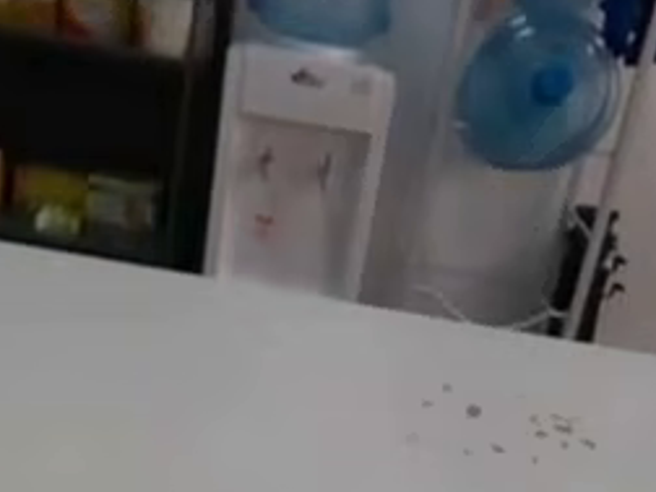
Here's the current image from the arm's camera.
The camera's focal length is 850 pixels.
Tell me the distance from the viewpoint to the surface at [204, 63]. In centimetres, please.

~171.1 centimetres

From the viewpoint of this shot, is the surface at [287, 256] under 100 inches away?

yes

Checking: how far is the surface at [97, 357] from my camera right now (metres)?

~0.493 metres

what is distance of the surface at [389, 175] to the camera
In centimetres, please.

~192.0 centimetres

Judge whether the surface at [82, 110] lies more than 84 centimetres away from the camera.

yes

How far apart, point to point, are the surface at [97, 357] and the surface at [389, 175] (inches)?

~57.8 inches

